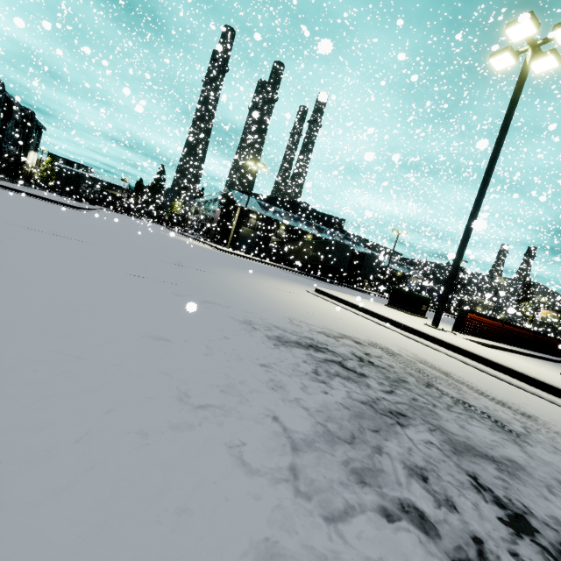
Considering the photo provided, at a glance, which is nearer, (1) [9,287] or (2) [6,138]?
(1) [9,287]

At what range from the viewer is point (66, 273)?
3678 millimetres

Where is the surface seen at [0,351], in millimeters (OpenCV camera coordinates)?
(-1640, 418, 1643)

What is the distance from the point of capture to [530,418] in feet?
11.6

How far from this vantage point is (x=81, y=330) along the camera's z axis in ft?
7.40

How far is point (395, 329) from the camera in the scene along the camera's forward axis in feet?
26.0

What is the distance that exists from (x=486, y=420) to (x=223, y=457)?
3.01 m

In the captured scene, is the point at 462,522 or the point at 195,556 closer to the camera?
the point at 195,556

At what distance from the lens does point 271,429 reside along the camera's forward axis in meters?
1.69

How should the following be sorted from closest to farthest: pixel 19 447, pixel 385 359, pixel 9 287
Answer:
pixel 19 447 < pixel 9 287 < pixel 385 359

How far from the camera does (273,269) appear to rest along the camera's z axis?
2267cm

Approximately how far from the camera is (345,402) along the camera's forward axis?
7.88ft

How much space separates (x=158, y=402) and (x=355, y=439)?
4.23 feet

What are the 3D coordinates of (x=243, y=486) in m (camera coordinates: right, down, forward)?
(-0.16, 0.91, 1.24)

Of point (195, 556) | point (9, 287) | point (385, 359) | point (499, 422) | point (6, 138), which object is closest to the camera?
point (195, 556)

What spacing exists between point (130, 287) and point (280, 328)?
7.28ft

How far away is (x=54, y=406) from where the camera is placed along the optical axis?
4.50 ft

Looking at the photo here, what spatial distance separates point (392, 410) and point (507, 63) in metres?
13.7

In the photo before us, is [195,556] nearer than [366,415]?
Yes

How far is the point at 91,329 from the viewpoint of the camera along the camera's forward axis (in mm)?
2305

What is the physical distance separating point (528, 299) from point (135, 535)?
91081 mm

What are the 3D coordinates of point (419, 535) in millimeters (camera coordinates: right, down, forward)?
(627, 1150, 1267)

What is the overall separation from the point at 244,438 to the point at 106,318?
187cm
